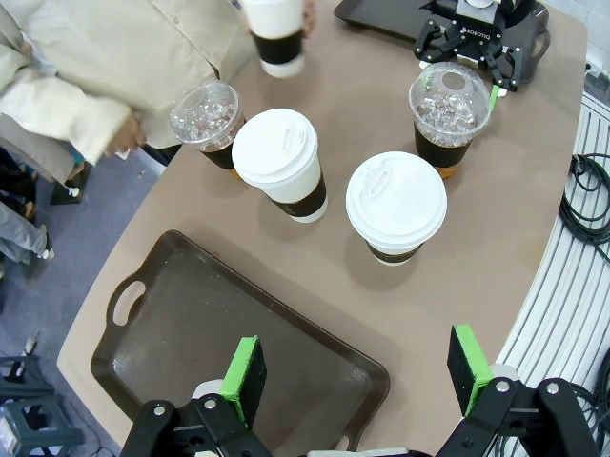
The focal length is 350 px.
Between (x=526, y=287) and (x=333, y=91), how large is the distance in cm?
42.1

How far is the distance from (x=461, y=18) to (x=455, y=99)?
15.2 cm

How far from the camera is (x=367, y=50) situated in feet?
1.812

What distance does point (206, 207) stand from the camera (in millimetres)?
528

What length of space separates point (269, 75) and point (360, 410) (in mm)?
559

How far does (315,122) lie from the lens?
1.738ft

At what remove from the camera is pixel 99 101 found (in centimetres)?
48.5

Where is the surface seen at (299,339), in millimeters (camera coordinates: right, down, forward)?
(-7, 137, 432)

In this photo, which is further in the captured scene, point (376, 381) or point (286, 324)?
point (286, 324)

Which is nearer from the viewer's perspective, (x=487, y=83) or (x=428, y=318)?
(x=428, y=318)

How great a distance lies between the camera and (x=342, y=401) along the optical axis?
39.7cm

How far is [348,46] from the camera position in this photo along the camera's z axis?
565 millimetres

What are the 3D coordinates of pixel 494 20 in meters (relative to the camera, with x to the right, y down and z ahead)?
(0.234, -0.264, 0.323)

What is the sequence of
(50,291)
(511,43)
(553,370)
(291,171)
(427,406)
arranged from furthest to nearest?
(50,291) > (511,43) > (553,370) > (427,406) > (291,171)

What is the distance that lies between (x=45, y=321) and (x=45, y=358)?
22.7cm

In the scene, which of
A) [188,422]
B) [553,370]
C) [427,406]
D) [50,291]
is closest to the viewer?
[188,422]

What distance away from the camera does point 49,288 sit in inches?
65.84

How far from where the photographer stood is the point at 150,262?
1.627 feet

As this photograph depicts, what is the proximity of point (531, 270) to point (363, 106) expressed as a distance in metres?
0.352

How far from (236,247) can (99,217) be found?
5.295 feet

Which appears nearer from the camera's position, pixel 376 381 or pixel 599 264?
pixel 376 381

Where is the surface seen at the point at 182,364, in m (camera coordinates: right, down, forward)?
(-0.178, 0.190, 0.458)

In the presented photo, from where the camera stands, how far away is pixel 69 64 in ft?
1.432
